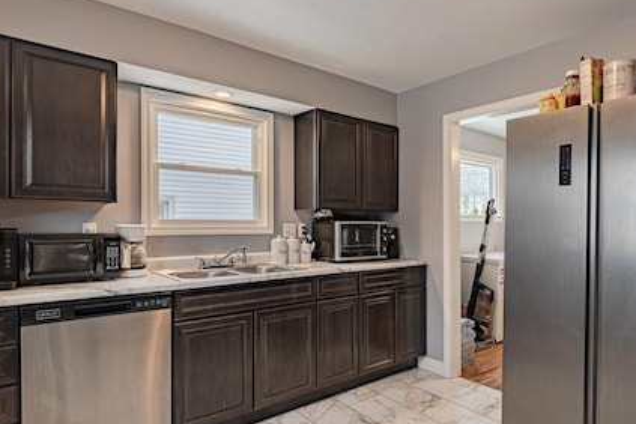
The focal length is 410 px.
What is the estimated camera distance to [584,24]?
2.59 metres

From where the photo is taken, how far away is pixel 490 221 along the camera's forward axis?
16.9ft

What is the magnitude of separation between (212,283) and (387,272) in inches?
60.7

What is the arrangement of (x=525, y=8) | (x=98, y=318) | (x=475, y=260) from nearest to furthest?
(x=98, y=318), (x=525, y=8), (x=475, y=260)

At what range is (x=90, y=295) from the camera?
6.52 feet

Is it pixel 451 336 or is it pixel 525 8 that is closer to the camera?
pixel 525 8

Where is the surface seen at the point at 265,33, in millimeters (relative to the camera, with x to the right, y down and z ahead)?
(-346, -1175, 2783)

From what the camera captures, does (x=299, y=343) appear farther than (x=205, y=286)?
Yes

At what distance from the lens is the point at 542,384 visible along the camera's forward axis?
2.07 metres

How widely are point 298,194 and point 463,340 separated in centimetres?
202

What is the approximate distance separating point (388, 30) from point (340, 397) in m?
2.58

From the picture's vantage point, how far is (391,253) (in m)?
3.84

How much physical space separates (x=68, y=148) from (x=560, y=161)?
2.54 meters

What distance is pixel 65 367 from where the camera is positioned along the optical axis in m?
1.93

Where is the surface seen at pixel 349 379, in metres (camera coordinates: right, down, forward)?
(0.24, 1.28, 3.07)

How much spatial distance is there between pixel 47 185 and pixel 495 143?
5239 millimetres

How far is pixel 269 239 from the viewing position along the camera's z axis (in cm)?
341

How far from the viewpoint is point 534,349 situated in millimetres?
2106

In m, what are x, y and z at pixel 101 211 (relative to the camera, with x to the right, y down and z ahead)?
(-1.34, 0.00, 2.58)

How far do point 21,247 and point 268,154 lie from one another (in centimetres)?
182

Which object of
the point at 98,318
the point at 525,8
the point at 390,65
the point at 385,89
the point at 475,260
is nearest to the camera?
the point at 98,318

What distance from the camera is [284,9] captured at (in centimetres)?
247
